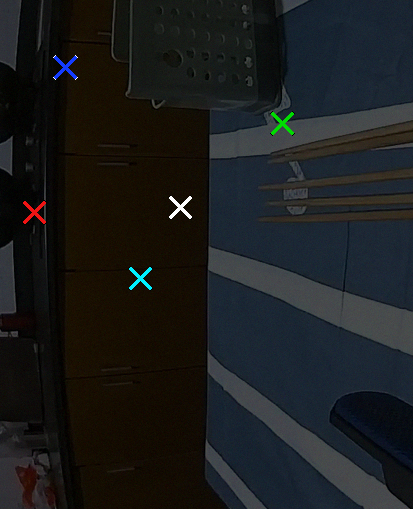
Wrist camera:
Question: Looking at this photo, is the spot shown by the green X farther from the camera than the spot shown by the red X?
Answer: no

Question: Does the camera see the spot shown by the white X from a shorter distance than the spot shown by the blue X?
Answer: no

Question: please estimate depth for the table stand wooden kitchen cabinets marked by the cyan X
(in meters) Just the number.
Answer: 1.64

